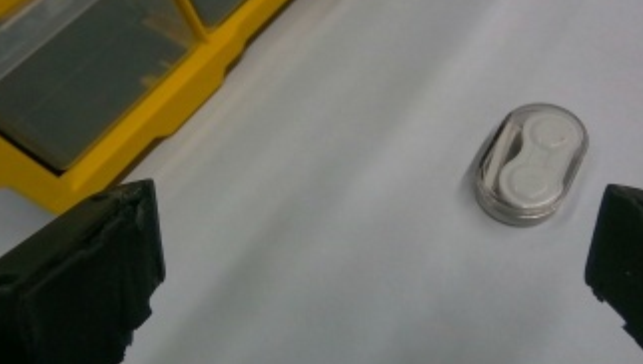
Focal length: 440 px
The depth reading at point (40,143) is 225 millimeters.
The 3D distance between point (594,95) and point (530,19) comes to 69 millimeters.
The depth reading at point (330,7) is 313 millimeters.
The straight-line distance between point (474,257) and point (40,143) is 224 millimeters.
